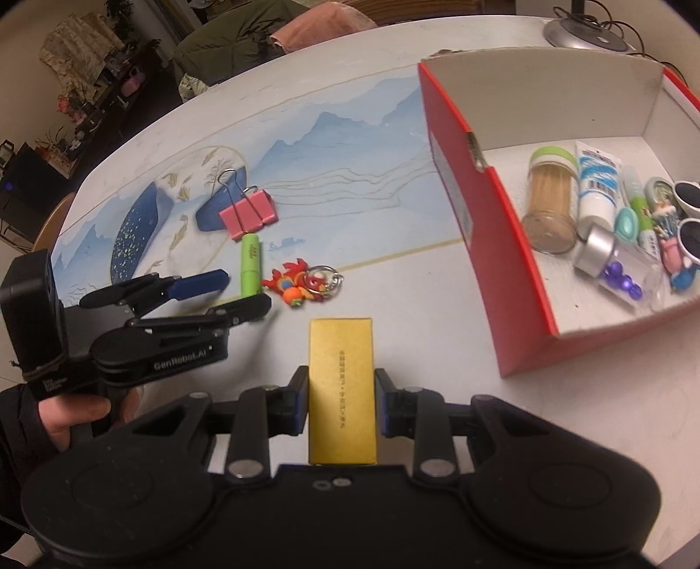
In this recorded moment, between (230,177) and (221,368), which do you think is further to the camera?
(230,177)

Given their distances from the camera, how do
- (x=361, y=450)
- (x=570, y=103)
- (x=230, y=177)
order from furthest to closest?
(x=230, y=177) > (x=570, y=103) > (x=361, y=450)

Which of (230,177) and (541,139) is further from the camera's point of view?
(230,177)

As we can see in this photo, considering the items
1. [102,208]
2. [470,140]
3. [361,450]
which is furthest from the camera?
[102,208]

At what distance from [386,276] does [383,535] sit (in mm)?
226

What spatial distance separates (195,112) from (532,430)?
2.128ft

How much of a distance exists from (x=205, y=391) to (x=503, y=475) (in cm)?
27.0

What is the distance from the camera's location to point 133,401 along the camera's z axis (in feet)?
0.718

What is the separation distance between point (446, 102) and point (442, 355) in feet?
0.561

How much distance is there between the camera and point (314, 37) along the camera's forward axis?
1.602 ft

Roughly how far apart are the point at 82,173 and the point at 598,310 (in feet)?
10.307

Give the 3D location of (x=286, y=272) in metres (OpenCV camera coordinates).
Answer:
(-0.049, -0.023, 0.280)

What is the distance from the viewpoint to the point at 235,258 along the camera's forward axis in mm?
313

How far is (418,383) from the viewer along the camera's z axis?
220 mm

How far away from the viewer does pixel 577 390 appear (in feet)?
0.597

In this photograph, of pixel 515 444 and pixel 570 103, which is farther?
pixel 570 103

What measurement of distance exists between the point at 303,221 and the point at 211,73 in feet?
3.478

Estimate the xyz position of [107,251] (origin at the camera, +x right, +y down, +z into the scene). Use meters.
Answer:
(-0.370, -0.074, 0.411)

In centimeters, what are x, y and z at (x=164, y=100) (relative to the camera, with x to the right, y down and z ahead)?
(-177.7, -196.7, 244.5)

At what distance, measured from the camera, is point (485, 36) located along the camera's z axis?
1.173ft

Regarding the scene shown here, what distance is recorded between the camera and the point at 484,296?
22.1 cm

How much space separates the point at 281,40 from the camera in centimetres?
48.0

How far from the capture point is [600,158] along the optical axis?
8.55 inches
